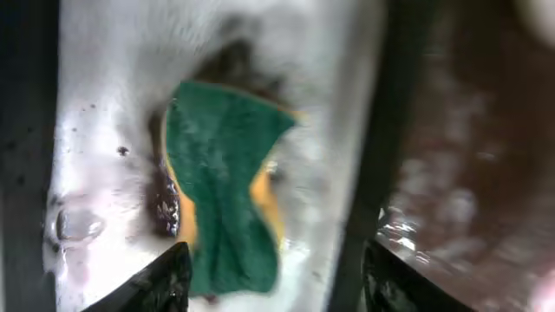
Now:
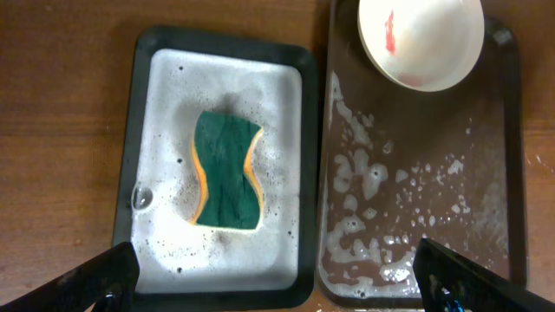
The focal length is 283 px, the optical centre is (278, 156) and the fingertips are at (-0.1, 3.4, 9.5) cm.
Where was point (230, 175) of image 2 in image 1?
[232, 207]
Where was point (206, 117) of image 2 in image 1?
[192, 95]
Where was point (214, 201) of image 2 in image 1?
[206, 255]
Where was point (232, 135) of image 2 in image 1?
[241, 139]
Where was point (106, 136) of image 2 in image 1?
out of view
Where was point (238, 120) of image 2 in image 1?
[254, 107]
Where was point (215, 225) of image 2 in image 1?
[206, 290]
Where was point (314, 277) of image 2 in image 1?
out of view
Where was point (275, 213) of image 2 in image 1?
[298, 248]
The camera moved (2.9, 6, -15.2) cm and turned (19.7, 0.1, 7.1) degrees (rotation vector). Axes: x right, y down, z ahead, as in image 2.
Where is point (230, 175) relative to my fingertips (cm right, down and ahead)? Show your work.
Match in image 1: (232, 207)
Lens distortion: small
Corrected for the turn = (232, 207) rotated by (-19.7, -0.1, -7.1) degrees = (239, 325)
Shift in y = 325 − 175 = 150 px
Pixels from centre = 325 − 156 = 169 px
Depth = (focal length × move down − pixels from centre × move ahead) / shift = (283 × 6 − 169 × (-15.2)) / 150 = (1698 − (-2568.8)) / 150 = 4266.8 / 150 = 28.4 cm
Right of the camera = (x − centre x) × depth / focal length = (230 − 278) × 28.4 / 283 = -4.8 cm
Down from the camera = (y − centre y) × depth / focal length = (175 − 156) × 28.4 / 283 = 1.9 cm
From the fingertips = (right, down, depth) − fingertips = (-4.8, 1.9, 28.4) − (-0.1, 3.4, 9.5) = (-4.7, -1.5, 18.9) cm
If I closed now, would that point be between the fingertips? no
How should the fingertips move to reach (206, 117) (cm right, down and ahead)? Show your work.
Match in image 1: (192, 95)
Lens distortion: small
Corrected for the turn = (192, 95) rotated by (-19.7, -0.1, -7.1) degrees = (191, 204)
Shift in y = 204 − 117 = 87 px
Pixels from centre = 204 − 156 = 48 px
Depth = (focal length × move down − pixels from centre × move ahead) / shift = (283 × 6 − 48 × (-15.2)) / 87 = (1698 − (-729.6)) / 87 = 2427.6 / 87 = 27.9 cm
Right of the camera = (x − centre x) × depth / focal length = (206 − 278) × 27.9 / 283 = -7.1 cm
Down from the camera = (y − centre y) × depth / focal length = (117 − 156) × 27.9 / 283 = -3.8 cm
From the fingertips = (right, down, depth) − fingertips = (-7.1, -3.8, 27.9) − (-0.1, 3.4, 9.5) = (-7.0, -7.2, 18.4) cm
If I closed now, would that point be between the fingertips? no
